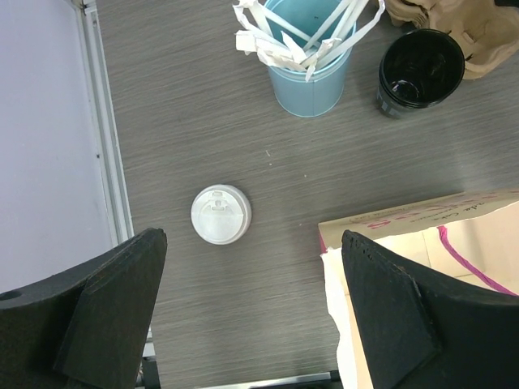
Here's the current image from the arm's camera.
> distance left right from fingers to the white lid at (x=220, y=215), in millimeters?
Left: 53 mm
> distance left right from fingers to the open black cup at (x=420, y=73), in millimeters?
Right: 219 mm
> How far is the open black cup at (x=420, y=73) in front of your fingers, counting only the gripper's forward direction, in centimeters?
31.1 cm
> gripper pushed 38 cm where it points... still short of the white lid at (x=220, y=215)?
No
